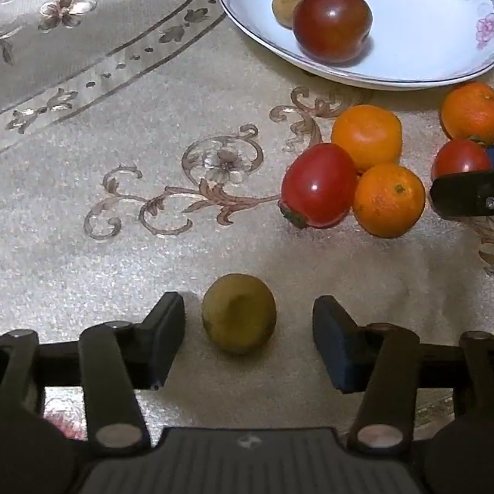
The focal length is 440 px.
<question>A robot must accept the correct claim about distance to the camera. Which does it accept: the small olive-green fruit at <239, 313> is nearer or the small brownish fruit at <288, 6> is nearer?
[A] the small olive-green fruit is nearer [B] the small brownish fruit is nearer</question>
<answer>A</answer>
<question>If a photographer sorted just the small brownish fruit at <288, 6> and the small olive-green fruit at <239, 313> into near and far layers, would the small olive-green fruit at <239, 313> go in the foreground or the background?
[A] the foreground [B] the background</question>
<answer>A</answer>
